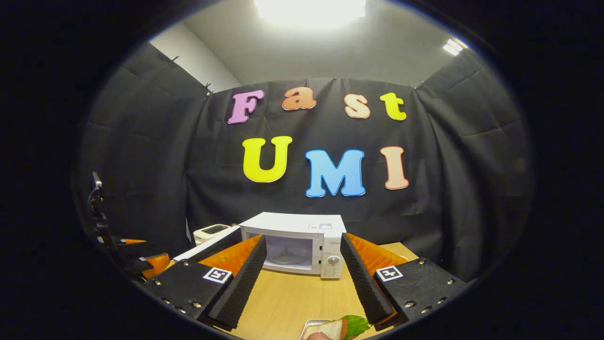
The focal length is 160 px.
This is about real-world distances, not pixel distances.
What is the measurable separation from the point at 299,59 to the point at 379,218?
7.770ft

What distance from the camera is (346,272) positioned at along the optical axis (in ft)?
1.576

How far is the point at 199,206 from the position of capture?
0.858 meters

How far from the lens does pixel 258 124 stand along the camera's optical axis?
36.72 inches

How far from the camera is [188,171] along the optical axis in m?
0.894

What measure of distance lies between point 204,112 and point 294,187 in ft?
3.358

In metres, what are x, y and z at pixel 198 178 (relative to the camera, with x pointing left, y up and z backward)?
(0.738, -0.039, -0.880)

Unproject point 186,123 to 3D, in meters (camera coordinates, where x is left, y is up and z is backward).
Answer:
(0.898, 0.431, -0.836)

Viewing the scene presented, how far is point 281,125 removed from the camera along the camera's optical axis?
919 mm

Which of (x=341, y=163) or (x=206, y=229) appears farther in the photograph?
(x=341, y=163)

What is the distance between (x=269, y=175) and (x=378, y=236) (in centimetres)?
77.2

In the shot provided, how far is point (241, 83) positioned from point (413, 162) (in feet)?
9.076

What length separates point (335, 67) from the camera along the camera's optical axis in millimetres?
1716

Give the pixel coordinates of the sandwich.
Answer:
(337, 327)

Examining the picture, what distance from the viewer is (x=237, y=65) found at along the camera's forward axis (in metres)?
1.615

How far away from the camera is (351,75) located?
183.8cm

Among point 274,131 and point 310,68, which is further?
point 310,68
